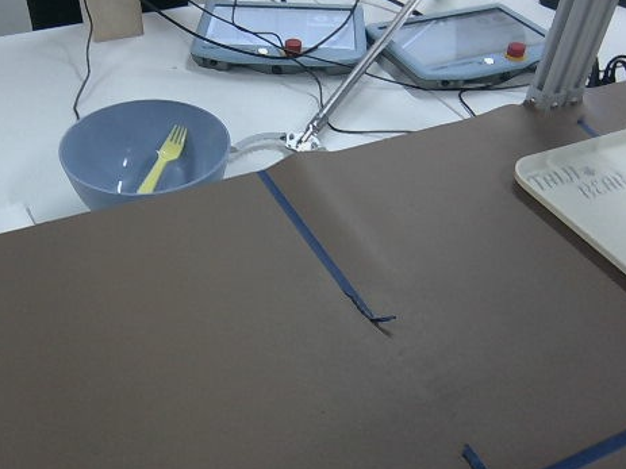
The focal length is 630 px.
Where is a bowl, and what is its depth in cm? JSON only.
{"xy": [110, 149], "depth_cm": 77.3}
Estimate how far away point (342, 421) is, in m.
0.46
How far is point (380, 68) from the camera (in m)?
1.05
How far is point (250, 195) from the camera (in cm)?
64.7
